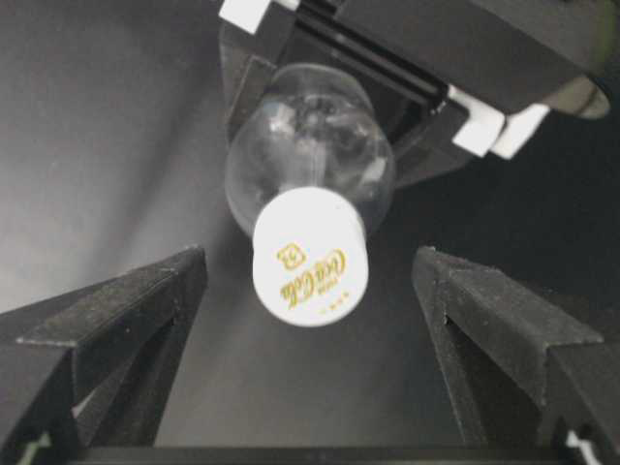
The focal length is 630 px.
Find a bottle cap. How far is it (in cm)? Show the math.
Pixel: (311, 259)
Edges: (310, 187), (310, 325)
Size in the image = 325 - 187 = 138 px
True size ≈ 4.0 cm
Depth = focal length * true size / size in the image = 630 * 4.0 / 138 = 18.3 cm
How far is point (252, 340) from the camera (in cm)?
40.6
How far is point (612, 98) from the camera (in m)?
0.348
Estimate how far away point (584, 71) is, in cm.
15.7
